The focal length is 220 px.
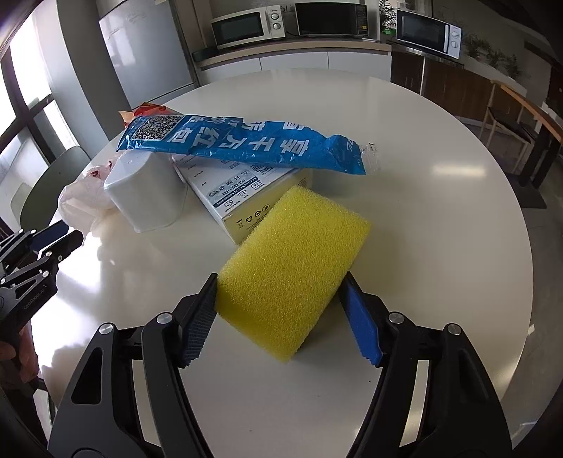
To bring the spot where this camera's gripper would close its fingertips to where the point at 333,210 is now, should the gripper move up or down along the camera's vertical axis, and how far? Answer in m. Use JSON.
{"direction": "up", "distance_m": 0.043}

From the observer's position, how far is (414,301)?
10.8cm

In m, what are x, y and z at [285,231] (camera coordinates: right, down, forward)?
(0.002, 0.005, 0.113)

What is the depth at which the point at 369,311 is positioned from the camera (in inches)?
2.92

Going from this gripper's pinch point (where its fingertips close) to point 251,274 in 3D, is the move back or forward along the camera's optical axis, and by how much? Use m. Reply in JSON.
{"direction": "back", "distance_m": 0.025}

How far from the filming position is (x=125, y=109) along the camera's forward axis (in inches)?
43.14

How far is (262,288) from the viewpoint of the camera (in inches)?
3.98

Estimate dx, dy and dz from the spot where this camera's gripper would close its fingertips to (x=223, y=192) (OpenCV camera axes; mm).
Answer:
(-38, -56, 8)

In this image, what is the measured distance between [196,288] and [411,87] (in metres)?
2.071

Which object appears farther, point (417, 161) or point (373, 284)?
point (417, 161)

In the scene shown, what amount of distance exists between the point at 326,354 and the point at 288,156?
117 millimetres

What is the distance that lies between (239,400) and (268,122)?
187mm

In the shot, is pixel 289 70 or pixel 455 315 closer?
pixel 455 315

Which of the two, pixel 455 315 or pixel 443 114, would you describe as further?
pixel 443 114

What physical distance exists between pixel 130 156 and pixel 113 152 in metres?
0.313

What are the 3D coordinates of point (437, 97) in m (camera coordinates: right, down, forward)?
(1.465, -1.163, 1.358)

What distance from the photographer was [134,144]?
148mm

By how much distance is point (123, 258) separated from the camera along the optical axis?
16.3cm

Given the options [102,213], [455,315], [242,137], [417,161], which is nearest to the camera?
[455,315]

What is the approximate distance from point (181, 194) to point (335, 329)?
16.7cm

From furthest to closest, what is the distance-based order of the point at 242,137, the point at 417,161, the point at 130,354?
the point at 417,161
the point at 242,137
the point at 130,354

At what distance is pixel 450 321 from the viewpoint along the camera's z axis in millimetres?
93

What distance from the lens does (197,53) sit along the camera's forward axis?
0.914m

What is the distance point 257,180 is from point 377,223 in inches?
3.57

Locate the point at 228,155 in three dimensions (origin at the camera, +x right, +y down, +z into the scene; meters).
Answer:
(-0.034, -0.044, 0.137)

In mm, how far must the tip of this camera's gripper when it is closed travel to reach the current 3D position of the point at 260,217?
45

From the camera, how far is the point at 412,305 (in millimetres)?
107
